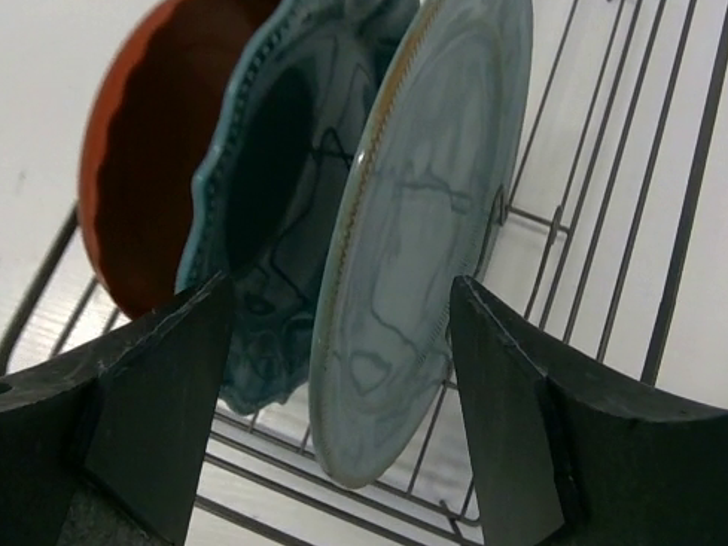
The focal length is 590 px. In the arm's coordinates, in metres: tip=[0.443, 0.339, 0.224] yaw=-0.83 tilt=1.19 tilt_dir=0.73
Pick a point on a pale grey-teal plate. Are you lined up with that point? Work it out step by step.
Pale grey-teal plate: at (435, 152)
Going straight down, the gripper lands at: (338, 289)
Gap right in the image ≈ 0.034 m
Gap up in the image ≈ 0.062 m
Image right, in the arm's axes = (cos(yaw), sin(yaw)) = (cos(-0.83), sin(-0.83)) = (0.675, -0.738)
Image up, in the arm's axes = (-sin(yaw), cos(yaw)) = (0.738, 0.675)
Move = gap right * image right + gap up * image up = 0.034 * (0.675, -0.738) + 0.062 * (0.738, 0.675) = (0.069, 0.017) m
Goal = tip + move = (0.443, 0.339) + (0.069, 0.017) = (0.512, 0.356) m
Distance to move = sqrt(0.069^2 + 0.017^2) = 0.071 m
Lined up (within 0.02 m)? 0.071 >= 0.02, so no
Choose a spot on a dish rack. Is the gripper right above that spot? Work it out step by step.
Dish rack: at (624, 100)
Going straight down, the gripper lands at: (338, 289)
Gap right in the image ≈ 0.188 m
Gap up in the image ≈ 0.171 m
Image right, in the arm's axes = (cos(yaw), sin(yaw)) = (cos(-0.83), sin(-0.83)) = (0.675, -0.738)
Image up, in the arm's axes = (-sin(yaw), cos(yaw)) = (0.738, 0.675)
Move = gap right * image right + gap up * image up = 0.188 * (0.675, -0.738) + 0.171 * (0.738, 0.675) = (0.253, -0.023) m
Goal = tip + move = (0.443, 0.339) + (0.253, -0.023) = (0.696, 0.316) m
Distance to move = sqrt(0.253^2 + (-0.023)^2) = 0.254 m
Lined up (within 0.02 m)? 0.254 >= 0.02, so no
